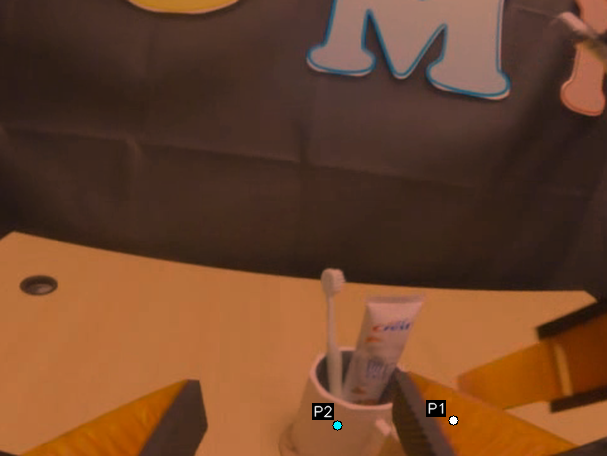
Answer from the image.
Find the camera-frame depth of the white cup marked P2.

30.7 cm

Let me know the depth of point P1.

10.8 cm

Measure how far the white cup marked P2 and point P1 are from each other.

23.3 cm

